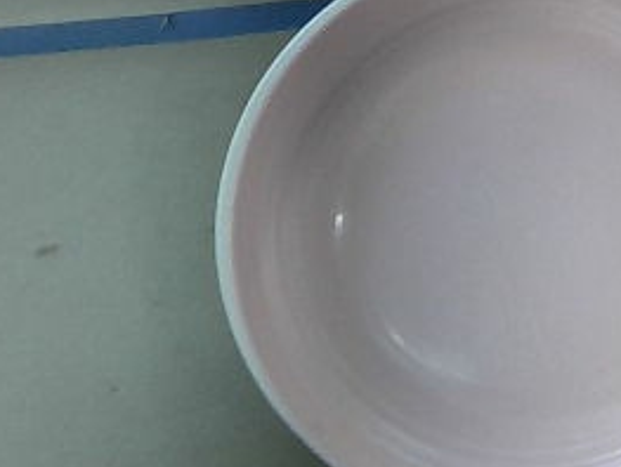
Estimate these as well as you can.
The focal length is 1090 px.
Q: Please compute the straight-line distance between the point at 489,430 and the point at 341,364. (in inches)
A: Just about 2.5 inches.
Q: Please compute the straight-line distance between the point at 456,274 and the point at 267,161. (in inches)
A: Just about 3.3 inches.
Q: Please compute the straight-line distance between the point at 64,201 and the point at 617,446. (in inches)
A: Just about 8.9 inches.
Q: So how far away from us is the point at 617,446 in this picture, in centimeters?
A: Depth: 41.1 centimeters.
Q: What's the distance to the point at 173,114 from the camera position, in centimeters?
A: Close to 40.4 centimeters.
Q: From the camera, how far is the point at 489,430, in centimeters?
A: Looks like 41.6 centimeters.
